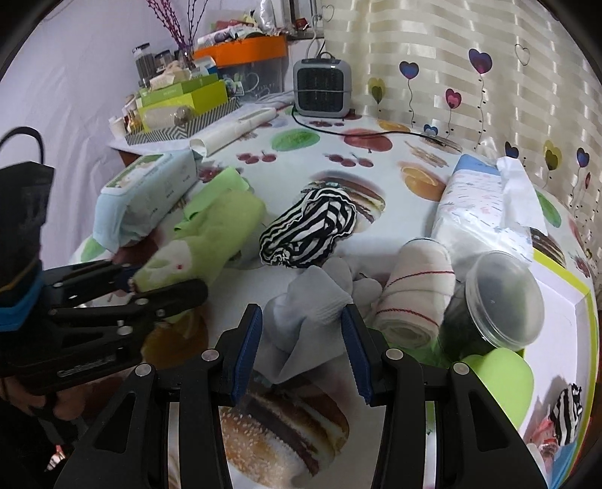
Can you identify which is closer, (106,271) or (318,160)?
(106,271)

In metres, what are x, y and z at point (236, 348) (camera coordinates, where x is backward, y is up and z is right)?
(-0.083, -0.037, -0.025)

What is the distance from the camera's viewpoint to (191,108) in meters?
0.434

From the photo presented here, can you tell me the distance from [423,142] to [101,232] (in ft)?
1.709

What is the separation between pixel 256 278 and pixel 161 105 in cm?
59.0

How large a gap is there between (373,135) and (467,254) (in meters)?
0.302

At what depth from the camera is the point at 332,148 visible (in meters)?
0.329

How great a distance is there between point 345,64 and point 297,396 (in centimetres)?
50.5

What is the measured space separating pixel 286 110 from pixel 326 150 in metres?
0.263

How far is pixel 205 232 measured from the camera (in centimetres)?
14.4

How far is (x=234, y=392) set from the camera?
64 millimetres

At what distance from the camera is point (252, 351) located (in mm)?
93

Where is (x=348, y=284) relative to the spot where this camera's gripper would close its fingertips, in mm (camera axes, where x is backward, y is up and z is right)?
(-7, 17, 28)

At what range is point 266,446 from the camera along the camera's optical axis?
0.107 m

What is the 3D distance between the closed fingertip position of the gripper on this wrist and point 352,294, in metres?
0.034

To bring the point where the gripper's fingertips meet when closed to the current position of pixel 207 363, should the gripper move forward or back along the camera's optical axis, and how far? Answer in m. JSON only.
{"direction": "back", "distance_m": 0.057}

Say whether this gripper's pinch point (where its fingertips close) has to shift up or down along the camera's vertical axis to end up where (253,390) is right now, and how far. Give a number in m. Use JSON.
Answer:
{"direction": "down", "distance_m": 0.055}

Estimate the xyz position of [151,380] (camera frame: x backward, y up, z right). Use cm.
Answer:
(-5.8, -4.4, -5.1)

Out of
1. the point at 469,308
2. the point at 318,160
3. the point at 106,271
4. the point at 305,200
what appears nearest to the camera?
the point at 469,308

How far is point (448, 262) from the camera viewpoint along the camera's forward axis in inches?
5.23

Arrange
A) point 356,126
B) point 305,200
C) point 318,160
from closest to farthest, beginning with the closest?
point 305,200 < point 318,160 < point 356,126

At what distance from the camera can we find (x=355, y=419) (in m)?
0.115

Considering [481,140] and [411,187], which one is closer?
[411,187]

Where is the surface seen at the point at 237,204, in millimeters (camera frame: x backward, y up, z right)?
(-149, 32, -41)

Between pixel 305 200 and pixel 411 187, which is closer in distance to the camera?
pixel 305 200

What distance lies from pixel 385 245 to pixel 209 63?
72.0cm

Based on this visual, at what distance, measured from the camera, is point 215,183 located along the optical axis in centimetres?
23.7
